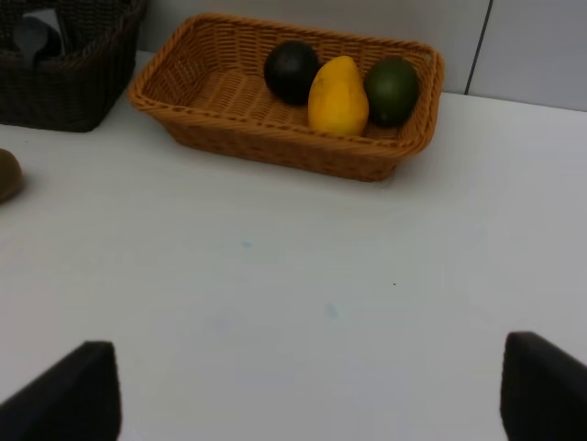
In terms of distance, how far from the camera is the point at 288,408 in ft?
1.335

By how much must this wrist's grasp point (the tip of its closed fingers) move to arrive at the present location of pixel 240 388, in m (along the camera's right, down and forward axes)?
(-0.043, 0.093, 0.297)

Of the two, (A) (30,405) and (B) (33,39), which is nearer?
(A) (30,405)

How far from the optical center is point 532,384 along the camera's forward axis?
0.112m

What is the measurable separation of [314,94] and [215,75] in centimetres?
16.2

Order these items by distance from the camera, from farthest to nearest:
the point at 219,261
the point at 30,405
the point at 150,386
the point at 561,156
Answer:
the point at 561,156 > the point at 219,261 > the point at 150,386 > the point at 30,405

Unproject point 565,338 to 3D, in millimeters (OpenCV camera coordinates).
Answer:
(54, 23, 113)

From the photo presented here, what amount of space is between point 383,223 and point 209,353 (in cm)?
20.7

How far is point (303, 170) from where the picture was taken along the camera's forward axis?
1.916 feet

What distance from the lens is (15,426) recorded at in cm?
9.1

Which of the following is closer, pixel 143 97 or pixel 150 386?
pixel 150 386

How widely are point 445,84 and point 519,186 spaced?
0.588ft

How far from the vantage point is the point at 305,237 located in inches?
20.53

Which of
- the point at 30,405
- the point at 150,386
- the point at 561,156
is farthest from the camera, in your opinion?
the point at 561,156

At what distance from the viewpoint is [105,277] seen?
1.590ft

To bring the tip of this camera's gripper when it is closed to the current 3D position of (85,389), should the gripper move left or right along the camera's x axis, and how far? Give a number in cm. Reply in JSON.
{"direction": "left", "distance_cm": 4.5}

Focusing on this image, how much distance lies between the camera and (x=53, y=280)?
0.481 m

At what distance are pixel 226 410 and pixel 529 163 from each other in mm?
409

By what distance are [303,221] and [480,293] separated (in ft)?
0.562

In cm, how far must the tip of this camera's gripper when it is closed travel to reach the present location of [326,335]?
33.6

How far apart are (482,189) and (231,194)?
0.835 feet

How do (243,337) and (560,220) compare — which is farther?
(560,220)

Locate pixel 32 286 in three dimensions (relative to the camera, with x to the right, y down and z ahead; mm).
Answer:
(-222, 54, 477)

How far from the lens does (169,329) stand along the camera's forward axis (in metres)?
0.450

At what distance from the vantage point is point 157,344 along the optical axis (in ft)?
1.444

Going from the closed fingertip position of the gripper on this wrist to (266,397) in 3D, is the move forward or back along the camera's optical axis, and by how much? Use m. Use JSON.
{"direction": "forward", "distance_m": 0.292}

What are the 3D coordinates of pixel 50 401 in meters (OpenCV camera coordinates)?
(-0.044, 0.032, 0.101)
